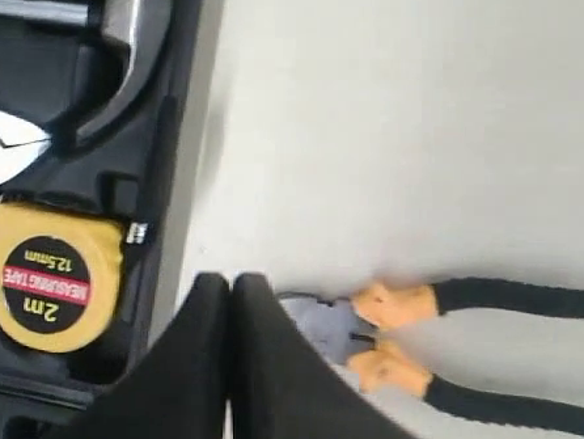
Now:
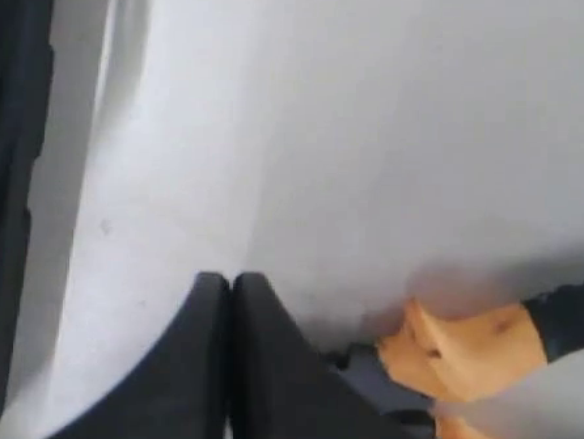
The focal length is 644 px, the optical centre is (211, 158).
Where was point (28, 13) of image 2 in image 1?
[169, 140]
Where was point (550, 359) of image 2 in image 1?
[441, 313]
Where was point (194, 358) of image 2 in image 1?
on the gripper
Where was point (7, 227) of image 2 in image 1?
[156, 244]
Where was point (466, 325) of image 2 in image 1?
[396, 294]
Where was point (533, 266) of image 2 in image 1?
[435, 263]
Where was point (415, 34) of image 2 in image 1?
[363, 141]
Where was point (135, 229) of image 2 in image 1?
[218, 249]
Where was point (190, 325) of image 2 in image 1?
on the gripper
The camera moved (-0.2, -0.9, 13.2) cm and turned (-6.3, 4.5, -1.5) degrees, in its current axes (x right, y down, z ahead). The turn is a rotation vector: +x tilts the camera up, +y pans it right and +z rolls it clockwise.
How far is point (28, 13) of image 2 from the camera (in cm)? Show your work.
Match in image 1: (169, 140)
Lens distortion: small
Without the rotation = (169, 140) rotated by (6.3, -4.5, 1.5) degrees = (119, 66)
Shift in x = 119 - 28 = 91 px
Pixels from centre = 119 - 211 = -92 px
Depth = (focal length * move right - pixels from centre * move ahead) / shift = (644 * (-0.2) - (-92) * 13.2) / 91 = (-128.8 - (-1214.4)) / 91 = 1085.6 / 91 = 11.9 cm
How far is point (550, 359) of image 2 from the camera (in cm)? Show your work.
Match in image 1: (441, 313)
Lens distortion: small
Without the rotation = (441, 313) rotated by (6.3, -4.5, 1.5) degrees = (378, 242)
Shift in x = 378 - 550 = -172 px
Pixels from centre = 378 - 211 = 167 px
Depth = (focal length * move right - pixels from centre * move ahead) / shift = (644 * (-0.2) - 167 * 13.2) / (-172) = (-128.8 - 2204.4) / (-172) = -2333.2 / (-172) = 13.6 cm
